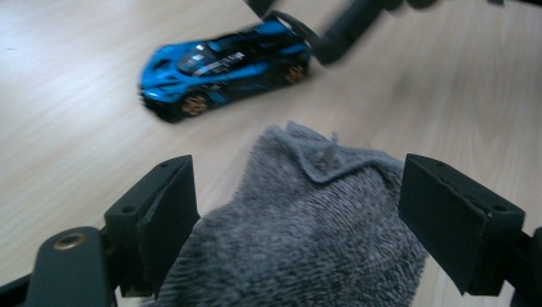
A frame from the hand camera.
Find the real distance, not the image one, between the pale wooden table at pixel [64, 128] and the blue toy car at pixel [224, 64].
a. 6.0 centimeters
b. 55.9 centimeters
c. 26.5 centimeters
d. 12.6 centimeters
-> d. 12.6 centimeters
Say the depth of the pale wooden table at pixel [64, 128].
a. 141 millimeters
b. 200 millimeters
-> b. 200 millimeters
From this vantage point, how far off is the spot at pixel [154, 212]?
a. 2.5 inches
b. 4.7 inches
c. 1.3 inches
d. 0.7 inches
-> a. 2.5 inches
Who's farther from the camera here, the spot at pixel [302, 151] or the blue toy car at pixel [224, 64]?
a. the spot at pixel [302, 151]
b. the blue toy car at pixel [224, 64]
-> b. the blue toy car at pixel [224, 64]
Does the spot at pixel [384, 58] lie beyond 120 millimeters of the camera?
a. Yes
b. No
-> a. Yes
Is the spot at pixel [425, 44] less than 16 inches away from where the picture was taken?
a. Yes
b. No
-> a. Yes
